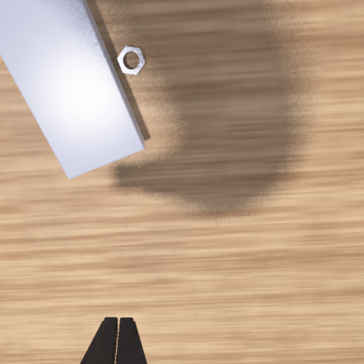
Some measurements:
Please estimate how far the nut at [122, 63] lies ahead of the gripper tips along its pointing axis. A rough figure will do.
13 centimeters

Would the gripper have to move left or right to meet the box at [60, 70]?
left

How much reach is still needed along the approach axis to get level with the box at [60, 70]? A rough figure will do.
11 centimeters

Q: Based on the wrist camera image, which vertical direction must the end effector shift to point directly at the nut at [122, 63]?
up

